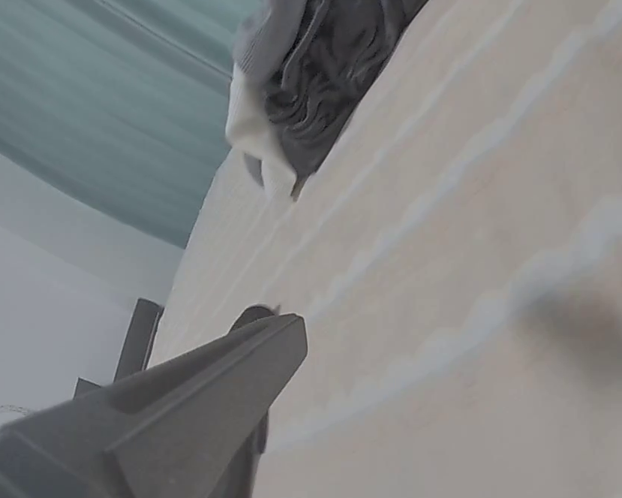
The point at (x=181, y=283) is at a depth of 130.0 cm.
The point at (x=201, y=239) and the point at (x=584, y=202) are 119.4 cm apart.
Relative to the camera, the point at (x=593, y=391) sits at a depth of 8.9 cm.
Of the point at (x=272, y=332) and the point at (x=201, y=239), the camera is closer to the point at (x=272, y=332).
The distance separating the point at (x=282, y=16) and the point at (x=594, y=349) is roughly 35.5 cm.
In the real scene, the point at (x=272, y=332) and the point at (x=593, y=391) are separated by 8.4 cm, point to point.
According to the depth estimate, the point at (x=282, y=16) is 32.9 cm from the camera.
